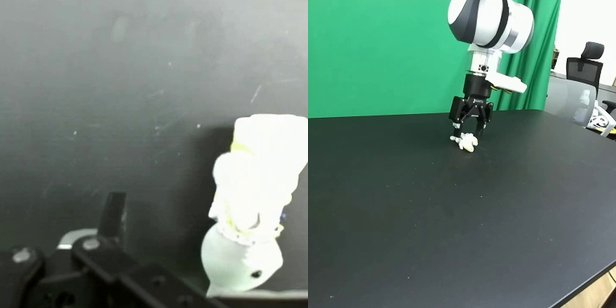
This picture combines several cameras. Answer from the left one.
- Say how far point (x=296, y=57) is from the toy seen at (x=257, y=200).
- ~6.8 cm.
- How far does the camera sit from point (x=99, y=145)?
- ~16.7 cm.
- closer to camera: point (x=88, y=298) or point (x=296, y=57)?
- Point (x=88, y=298).
- How far into the scene is the toy seen at (x=257, y=200), counting from the camera?
- ~15.4 cm.
